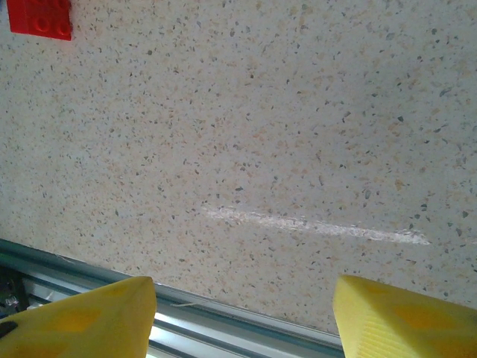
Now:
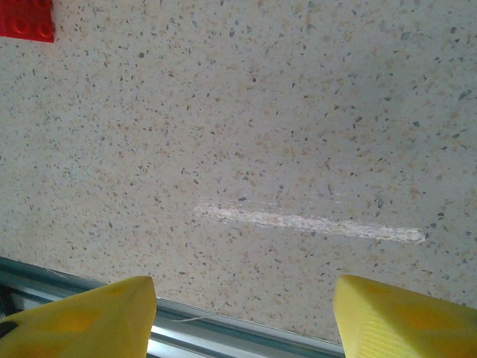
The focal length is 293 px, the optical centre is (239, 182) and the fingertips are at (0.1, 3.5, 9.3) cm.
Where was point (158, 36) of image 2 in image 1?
[165, 35]
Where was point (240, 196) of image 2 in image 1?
[237, 186]
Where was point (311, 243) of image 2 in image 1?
[303, 232]
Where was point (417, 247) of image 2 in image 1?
[402, 237]
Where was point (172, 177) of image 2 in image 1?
[175, 168]
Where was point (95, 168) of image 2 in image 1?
[104, 158]
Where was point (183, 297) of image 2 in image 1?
[182, 284]
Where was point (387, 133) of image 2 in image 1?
[374, 128]
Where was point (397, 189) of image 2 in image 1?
[383, 181]
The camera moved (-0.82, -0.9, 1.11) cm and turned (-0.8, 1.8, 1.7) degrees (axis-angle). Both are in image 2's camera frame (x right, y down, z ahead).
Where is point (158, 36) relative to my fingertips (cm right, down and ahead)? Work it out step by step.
Match in image 1: (165, 35)
Lens distortion: small
Without the rotation = (165, 35) rotated by (0.8, -1.8, -1.7) degrees = (150, 31)
Parallax in x = 150 - 158 = -8 px, too small to triangulate
Depth by eye ≈ 17.4 cm
Right of the camera = (x - centre x) · depth / focal length = (158 - 239) · 17.4 / 293 = -4.8 cm
Down from the camera = (y - centre y) · depth / focal length = (36 - 182) · 17.4 / 293 = -8.7 cm
From the fingertips = (right, down, depth) - fingertips = (-4.8, -8.7, 17.4) - (0.1, 3.5, 9.3) = (-4.9, -12.2, 8.1) cm
Would closing now pinch that exact spot? no
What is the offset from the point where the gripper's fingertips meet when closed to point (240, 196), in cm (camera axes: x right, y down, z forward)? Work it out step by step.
Match in image 1: (237, 186)
Lens distortion: small
Without the rotation = (237, 186) rotated by (0.8, -1.8, -1.7) degrees = (228, 182)
Parallax in y = 182 - 196 = -14 px
Pixels from centre = 182 - 182 = 0 px
Depth = (focal length · move down - pixels from centre · move ahead) / parallax = (293 · (-0.9) - 0 · 1.11) / (-14) = (-263.7 - 0) / (-14) = -263.7 / (-14) = 18.8 cm
Right of the camera = (x - centre x) · depth / focal length = (240 - 239) · 18.8 / 293 = 0.1 cm
Down from the camera = (y - centre y) · depth / focal length = (196 - 182) · 18.8 / 293 = 0.9 cm
From the fingertips = (right, down, depth) - fingertips = (0.1, 0.9, 18.8) - (0.1, 3.5, 9.3) = (0.0, -2.6, 9.5) cm
Would closing now pinch that exact spot? no
